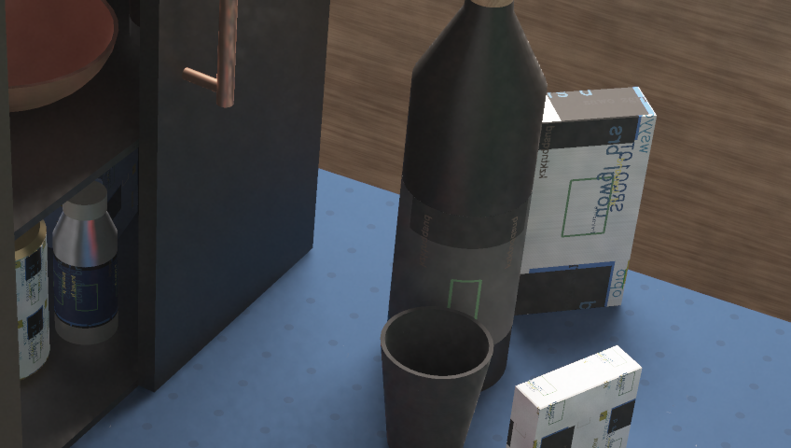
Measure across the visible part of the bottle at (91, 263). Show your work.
Physical size: about 4.3 cm
Endpoints: (53, 263), (117, 263)
Size in the image = 117 - 53 = 64 px
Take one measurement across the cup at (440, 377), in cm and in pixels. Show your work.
Physical size: about 6.6 cm
Endpoints: (382, 377), (484, 377)
Size in the image = 484 - 382 = 102 px
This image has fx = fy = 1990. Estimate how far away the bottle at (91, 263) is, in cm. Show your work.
Depth = focal length * physical size / size in the image = 1990 * 4.3 / 64 = 133.7 cm
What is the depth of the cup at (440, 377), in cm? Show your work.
Depth = focal length * physical size / size in the image = 1990 * 6.6 / 102 = 128.8 cm
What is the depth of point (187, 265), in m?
1.34
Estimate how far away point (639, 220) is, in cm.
183.4
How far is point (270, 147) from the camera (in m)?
1.39
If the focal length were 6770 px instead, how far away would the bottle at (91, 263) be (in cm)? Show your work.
Depth = focal length * physical size / size in the image = 6770 * 4.3 / 64 = 454.9 cm
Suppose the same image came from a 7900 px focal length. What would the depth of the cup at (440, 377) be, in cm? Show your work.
Depth = focal length * physical size / size in the image = 7900 * 6.6 / 102 = 511.2 cm
